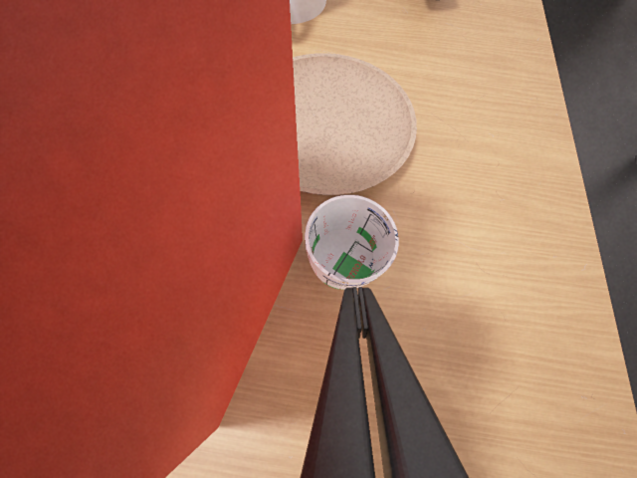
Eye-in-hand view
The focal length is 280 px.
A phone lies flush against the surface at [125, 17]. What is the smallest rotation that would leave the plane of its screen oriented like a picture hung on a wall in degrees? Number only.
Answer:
0
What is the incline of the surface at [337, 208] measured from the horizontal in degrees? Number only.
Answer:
87
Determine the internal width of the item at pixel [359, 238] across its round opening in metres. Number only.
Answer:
0.05
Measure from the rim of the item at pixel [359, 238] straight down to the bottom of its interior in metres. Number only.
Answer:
0.04
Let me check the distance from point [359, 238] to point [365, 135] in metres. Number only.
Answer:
0.09
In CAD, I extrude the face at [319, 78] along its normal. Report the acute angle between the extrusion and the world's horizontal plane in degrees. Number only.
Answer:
63
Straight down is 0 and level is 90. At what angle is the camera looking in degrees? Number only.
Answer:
21
